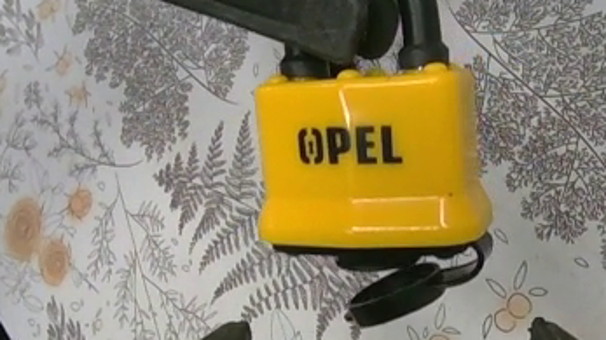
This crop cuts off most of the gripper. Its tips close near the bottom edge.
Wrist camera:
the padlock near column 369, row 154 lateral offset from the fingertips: 4 mm left
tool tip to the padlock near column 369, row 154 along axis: 19 mm
